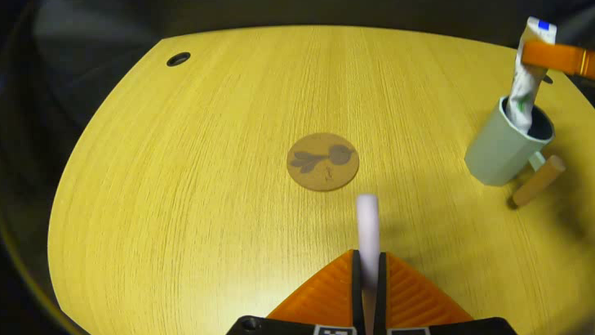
Q1. Is the yellow wooden desk at pixel column 218, row 138 or the white toothbrush at pixel column 366, row 224 the nearer one? Tell me briefly.
A1. The white toothbrush is the nearer one.

Q2. Is the point at column 290, row 69 more than 200 mm from where the picture was taken?
A2. Yep.

Q3. Estimate how far the yellow wooden desk at pixel column 218, row 138 lies from the white toothbrush at pixel column 366, row 224 in the physical scene. Tell me briefly.
A3. 236 mm or so.

Q4. Camera distance of the point at column 436, row 194? Tell me briefly.
A4. Estimated at 252 mm.

Q5. which is nearer, the point at column 401, row 295 or the point at column 186, row 219
Tell me briefly.
A5. That's the point at column 401, row 295.

Q6. Tell me how far into the scene the point at column 237, row 234 sits, measured from the camera. Tell me briefly.
A6. 244 mm, roughly.

Q7. Please verify whether the lens is less than 400 mm from the point at column 456, row 222.
A7. Yep.

